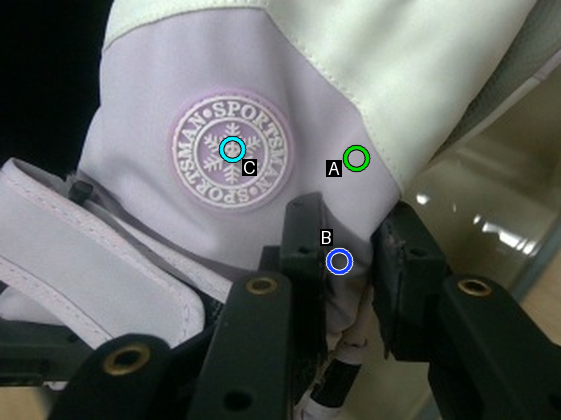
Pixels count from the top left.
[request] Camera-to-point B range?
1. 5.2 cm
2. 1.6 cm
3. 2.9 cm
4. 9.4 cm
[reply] 4
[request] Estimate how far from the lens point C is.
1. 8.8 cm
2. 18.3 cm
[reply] 1
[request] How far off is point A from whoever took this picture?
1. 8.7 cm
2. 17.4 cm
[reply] 1
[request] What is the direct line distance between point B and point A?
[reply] 2.6 cm
